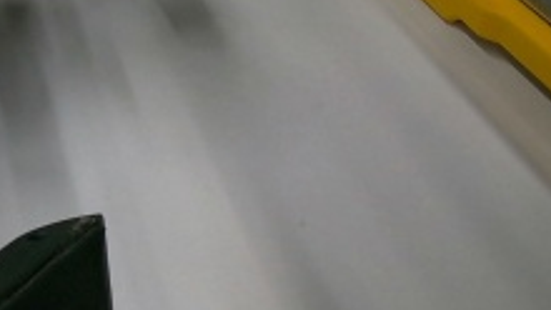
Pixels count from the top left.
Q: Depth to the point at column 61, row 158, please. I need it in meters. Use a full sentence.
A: Looking through the camera, the point at column 61, row 158 is about 0.243 m away.
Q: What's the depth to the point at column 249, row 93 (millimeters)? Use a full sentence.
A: The camera sees the point at column 249, row 93 at a depth of 250 mm.
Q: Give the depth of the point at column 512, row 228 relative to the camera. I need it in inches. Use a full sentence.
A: The camera is separated from the point at column 512, row 228 by 7.3 in.
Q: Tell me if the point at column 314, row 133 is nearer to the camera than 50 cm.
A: Yes
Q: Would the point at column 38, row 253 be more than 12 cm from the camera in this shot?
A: No
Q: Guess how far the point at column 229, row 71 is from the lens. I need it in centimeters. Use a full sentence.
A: From the viewpoint of this photo, the point at column 229, row 71 is 26.2 cm away.
